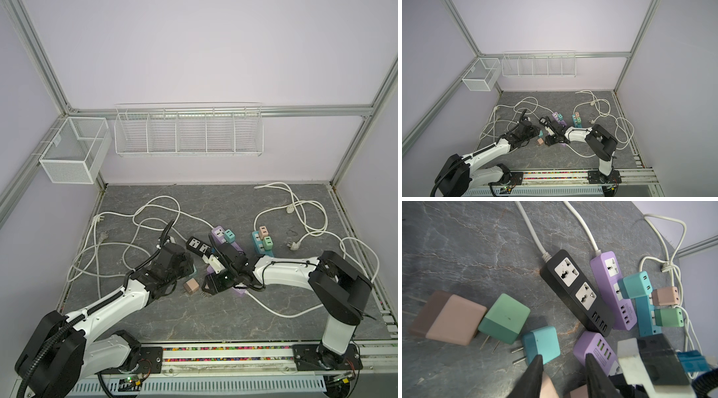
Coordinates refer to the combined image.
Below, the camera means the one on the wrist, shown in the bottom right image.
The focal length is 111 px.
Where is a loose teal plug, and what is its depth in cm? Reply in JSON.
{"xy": [540, 344], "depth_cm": 14.3}
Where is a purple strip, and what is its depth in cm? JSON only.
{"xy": [594, 347], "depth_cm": 18.0}
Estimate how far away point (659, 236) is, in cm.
46.2
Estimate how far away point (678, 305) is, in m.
0.436
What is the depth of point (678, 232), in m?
0.510
